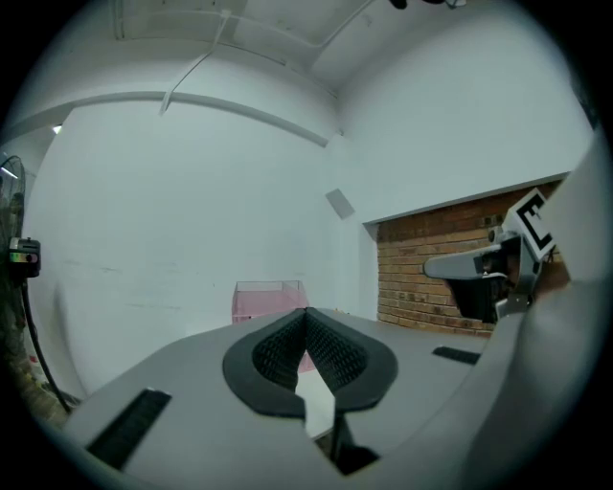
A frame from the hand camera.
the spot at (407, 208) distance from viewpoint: 28 inches
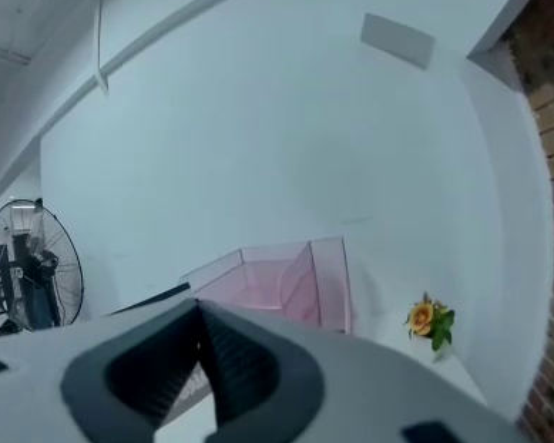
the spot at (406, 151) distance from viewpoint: 24 inches
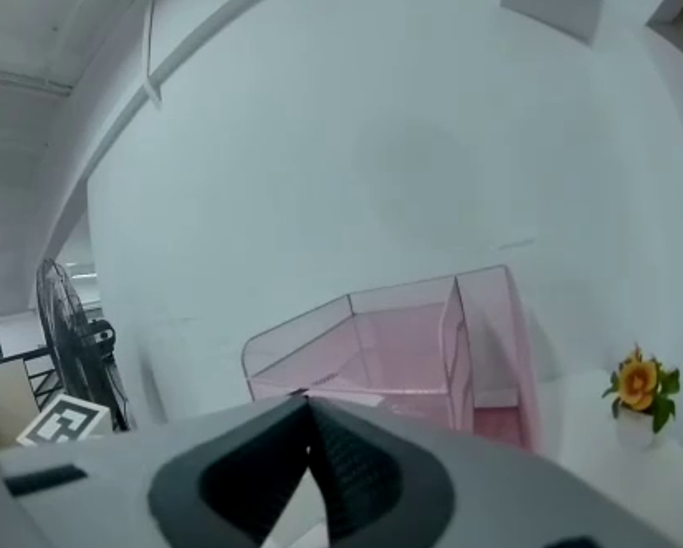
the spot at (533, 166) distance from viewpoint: 16 inches
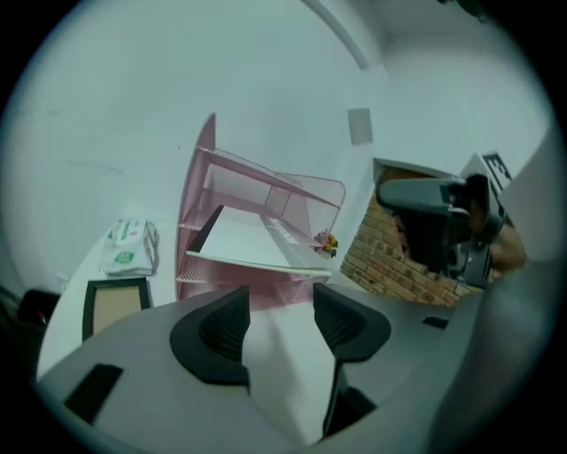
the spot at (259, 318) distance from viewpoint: 8 inches
